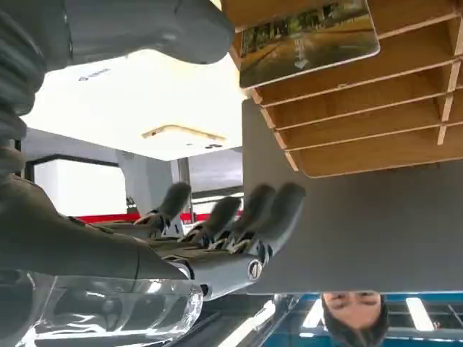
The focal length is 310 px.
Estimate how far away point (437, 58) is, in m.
0.145
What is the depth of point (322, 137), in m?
0.202
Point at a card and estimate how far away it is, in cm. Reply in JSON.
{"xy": [308, 40], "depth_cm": 11.7}
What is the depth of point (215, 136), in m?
0.566
